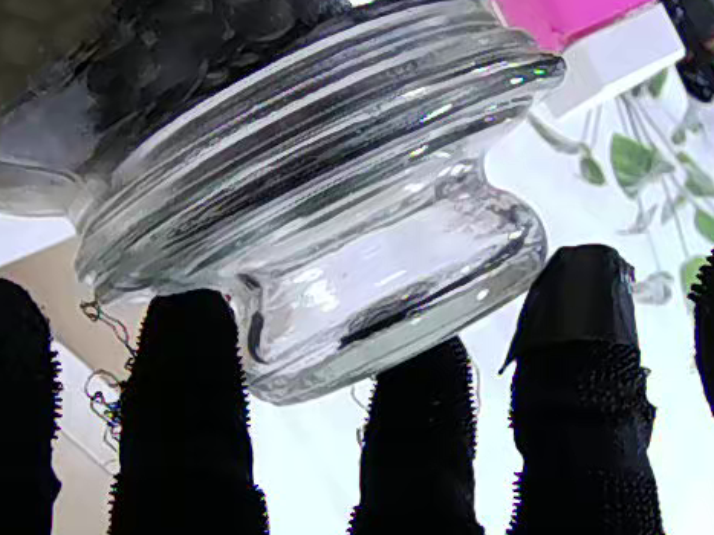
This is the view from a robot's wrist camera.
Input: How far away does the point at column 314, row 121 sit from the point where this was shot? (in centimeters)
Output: around 11.6 centimeters
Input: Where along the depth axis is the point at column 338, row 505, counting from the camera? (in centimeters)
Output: around 51.7 centimeters
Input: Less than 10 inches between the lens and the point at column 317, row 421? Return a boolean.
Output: false
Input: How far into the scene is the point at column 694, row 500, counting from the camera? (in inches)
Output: around 30.0 inches
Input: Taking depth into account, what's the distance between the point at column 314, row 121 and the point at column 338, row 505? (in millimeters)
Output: around 433 millimeters
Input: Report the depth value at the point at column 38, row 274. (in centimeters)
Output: around 47.4 centimeters
